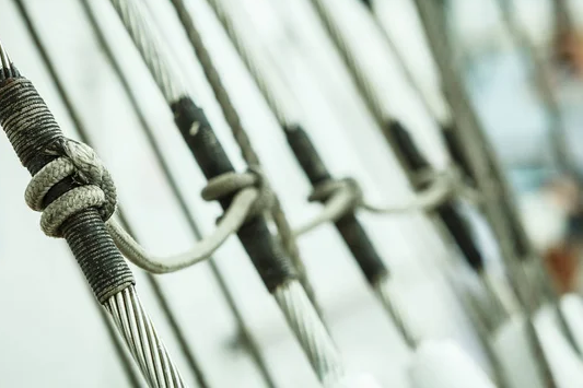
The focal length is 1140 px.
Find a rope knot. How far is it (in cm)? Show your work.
Location: (81, 180)
Edge pixels: (41, 216), (98, 159)
Size in the image = sqrt((98 - 41)^2 + (216 - 159)^2) = 81 px
Real size ≈ 5.2 cm
Distance = focal length * real size / size in the image = 1140 * 5.2 / 81 = 73.2 cm
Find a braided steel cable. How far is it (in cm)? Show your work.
Location: (310, 332)
Edge pixels: (284, 284), (337, 383)
Size in the image = sqrt((337 - 284)^2 + (383 - 284)^2) = 112 px
Real size ≈ 8.5 cm
Distance = focal length * real size / size in the image = 1140 * 8.5 / 112 = 86.5 cm
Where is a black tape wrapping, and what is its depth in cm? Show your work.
Location: (37, 154)
Edge pixels: (4, 80), (116, 292)
Size in the image = sqrt((116 - 4)^2 + (292 - 80)^2) = 240 px
Real size ≈ 15.1 cm
Distance = focal length * real size / size in the image = 1140 * 15.1 / 240 = 71.7 cm
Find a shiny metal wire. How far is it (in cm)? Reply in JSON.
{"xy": [346, 53], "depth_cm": 114.4}
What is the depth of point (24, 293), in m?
1.02
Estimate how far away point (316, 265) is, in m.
1.48
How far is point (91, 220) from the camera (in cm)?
72.0
